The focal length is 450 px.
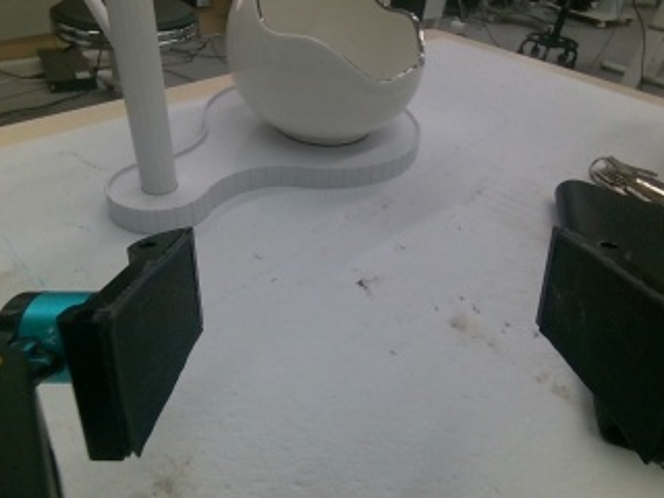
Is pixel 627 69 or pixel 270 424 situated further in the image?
pixel 627 69

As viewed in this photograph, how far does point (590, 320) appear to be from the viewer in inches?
3.46

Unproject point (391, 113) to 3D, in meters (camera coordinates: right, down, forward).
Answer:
(0.039, -0.090, 0.300)

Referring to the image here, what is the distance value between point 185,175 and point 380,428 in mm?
185

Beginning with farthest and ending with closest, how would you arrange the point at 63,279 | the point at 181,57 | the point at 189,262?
the point at 181,57 → the point at 63,279 → the point at 189,262

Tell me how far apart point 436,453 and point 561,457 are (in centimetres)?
4.9

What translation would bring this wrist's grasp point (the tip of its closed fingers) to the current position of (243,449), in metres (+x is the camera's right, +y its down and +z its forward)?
(-0.041, 0.064, 0.047)

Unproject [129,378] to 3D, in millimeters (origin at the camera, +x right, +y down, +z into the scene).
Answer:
(-33, 21, 72)

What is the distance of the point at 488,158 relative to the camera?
36.0cm

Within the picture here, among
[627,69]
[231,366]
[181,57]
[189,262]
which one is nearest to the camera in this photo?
[189,262]

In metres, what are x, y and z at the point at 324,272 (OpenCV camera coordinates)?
(-0.004, 0.012, 0.237)

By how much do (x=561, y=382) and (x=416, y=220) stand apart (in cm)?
12.3

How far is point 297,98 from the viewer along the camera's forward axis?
0.276 meters

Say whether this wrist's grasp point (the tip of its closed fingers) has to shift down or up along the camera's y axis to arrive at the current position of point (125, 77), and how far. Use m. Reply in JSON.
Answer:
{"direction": "up", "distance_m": 0.090}

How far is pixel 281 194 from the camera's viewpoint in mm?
289

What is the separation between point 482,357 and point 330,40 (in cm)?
26.7

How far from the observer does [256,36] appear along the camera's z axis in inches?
10.34

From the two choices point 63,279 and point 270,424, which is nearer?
point 270,424

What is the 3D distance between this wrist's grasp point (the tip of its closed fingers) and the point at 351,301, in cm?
11.0

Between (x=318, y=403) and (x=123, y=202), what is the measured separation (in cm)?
15.2

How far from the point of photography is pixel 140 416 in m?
0.075

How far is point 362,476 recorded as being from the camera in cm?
15.8

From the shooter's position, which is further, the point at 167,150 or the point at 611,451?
the point at 167,150

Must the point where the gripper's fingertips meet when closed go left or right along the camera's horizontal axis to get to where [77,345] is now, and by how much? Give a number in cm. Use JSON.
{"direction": "left", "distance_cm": 4.7}

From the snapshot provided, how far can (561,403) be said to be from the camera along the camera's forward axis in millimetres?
190

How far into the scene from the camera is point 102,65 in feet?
6.412
